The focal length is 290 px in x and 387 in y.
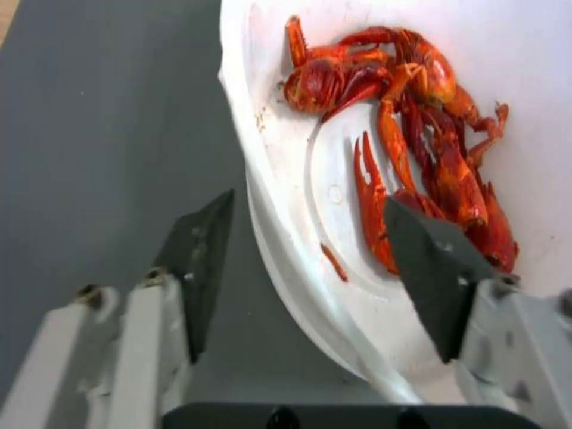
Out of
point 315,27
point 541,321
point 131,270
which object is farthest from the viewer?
point 315,27

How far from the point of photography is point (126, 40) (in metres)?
0.21

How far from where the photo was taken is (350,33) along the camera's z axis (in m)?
0.21

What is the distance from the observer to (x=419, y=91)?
0.21 meters

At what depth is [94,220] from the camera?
0.17 metres

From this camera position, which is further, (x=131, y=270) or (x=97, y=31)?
(x=97, y=31)

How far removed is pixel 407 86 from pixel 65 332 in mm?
225

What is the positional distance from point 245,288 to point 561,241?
0.631ft

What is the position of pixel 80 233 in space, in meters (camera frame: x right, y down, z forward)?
(-0.118, 0.008, 0.166)

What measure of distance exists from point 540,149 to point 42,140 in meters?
0.32

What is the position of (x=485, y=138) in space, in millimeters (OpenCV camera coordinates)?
(151, -43, 214)

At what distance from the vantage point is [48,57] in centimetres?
19.0

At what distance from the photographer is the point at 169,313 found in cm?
7.5

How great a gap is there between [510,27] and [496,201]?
0.09 m

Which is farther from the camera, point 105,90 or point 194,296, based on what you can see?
point 105,90

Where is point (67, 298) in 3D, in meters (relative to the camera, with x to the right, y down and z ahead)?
(-0.118, 0.034, 0.155)

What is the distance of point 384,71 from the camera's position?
0.21 meters

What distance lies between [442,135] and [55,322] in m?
0.23

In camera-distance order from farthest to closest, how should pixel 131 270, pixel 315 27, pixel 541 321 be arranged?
pixel 315 27 → pixel 131 270 → pixel 541 321

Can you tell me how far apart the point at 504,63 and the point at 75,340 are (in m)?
0.26

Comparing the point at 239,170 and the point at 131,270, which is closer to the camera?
the point at 131,270

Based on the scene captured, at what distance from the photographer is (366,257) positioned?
19.2 centimetres

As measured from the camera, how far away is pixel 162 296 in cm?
7.4
